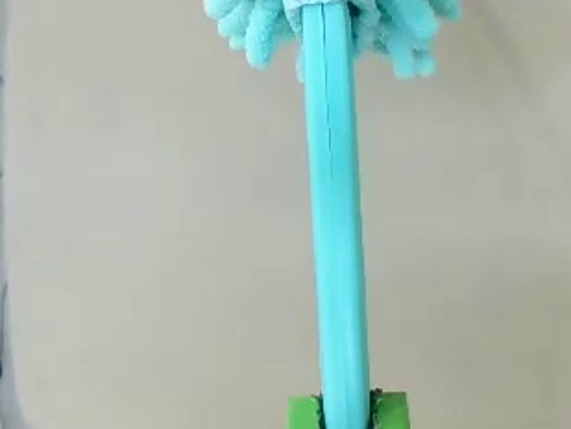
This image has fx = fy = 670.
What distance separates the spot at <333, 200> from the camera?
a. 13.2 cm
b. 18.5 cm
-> a
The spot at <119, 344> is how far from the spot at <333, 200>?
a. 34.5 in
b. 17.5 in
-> b
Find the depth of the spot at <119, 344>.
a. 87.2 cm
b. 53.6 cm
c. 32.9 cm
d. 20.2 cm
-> b
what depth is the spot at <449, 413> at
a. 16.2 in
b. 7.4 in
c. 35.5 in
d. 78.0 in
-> a
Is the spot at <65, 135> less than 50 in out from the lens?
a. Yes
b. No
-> a
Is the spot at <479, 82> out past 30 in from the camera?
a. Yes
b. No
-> b
